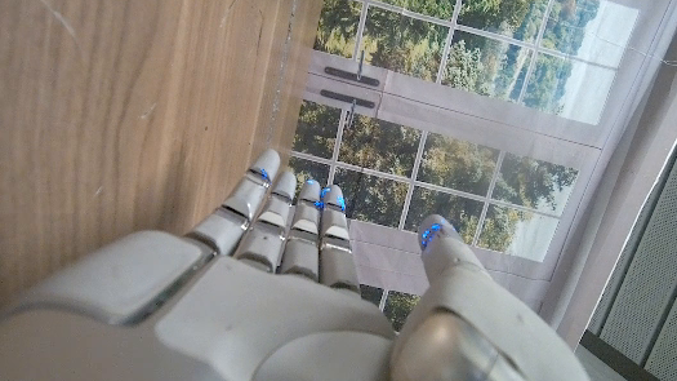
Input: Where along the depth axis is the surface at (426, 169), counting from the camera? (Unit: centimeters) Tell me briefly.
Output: From the viewpoint of this photo, the surface at (426, 169) is 71.7cm away.
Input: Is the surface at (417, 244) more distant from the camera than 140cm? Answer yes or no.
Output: No
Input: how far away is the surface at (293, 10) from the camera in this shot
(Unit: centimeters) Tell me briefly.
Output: The estimated depth of the surface at (293, 10) from the camera is 40.7cm.
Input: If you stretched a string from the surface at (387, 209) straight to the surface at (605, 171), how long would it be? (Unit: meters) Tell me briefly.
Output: A string stretched from the surface at (387, 209) to the surface at (605, 171) would measure 0.553m.
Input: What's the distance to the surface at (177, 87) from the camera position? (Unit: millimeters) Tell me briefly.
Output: The surface at (177, 87) is at a depth of 174mm.
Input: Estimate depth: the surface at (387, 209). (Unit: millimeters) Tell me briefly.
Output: From the lens, the surface at (387, 209) is about 731mm away.
